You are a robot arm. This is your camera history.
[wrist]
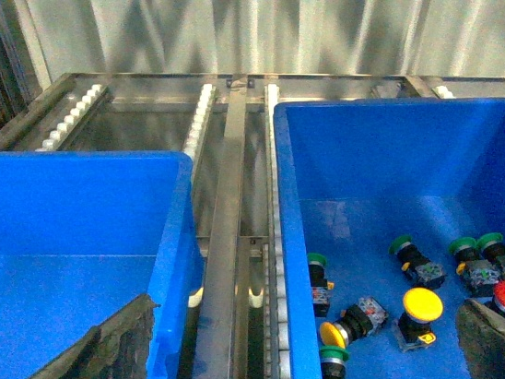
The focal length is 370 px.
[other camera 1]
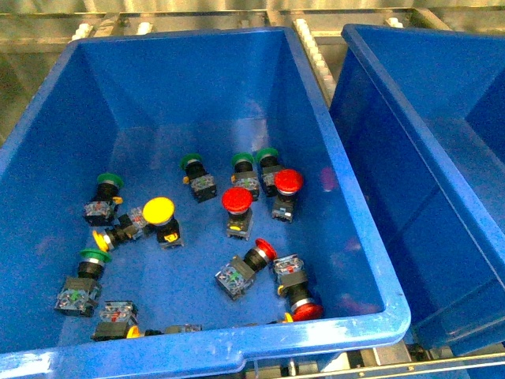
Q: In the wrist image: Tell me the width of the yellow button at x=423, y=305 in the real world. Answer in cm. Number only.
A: 3.9
